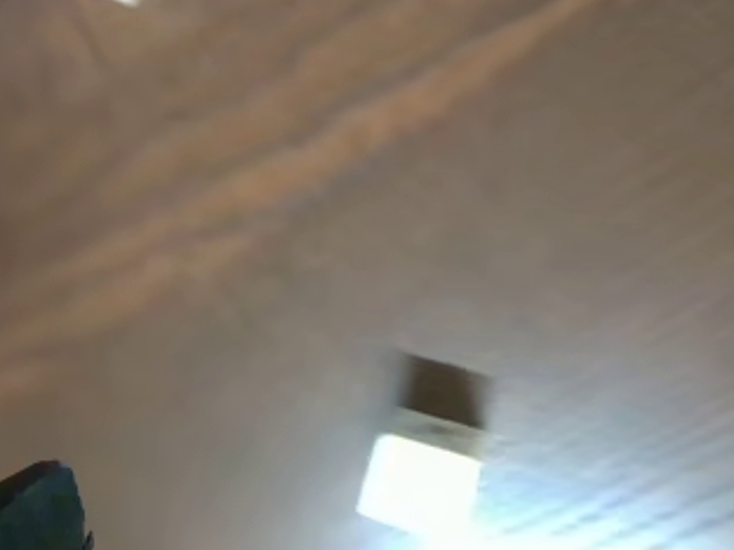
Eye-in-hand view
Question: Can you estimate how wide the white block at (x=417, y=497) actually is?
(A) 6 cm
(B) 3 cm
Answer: B

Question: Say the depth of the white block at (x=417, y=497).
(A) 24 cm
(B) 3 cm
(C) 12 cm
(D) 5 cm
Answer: A

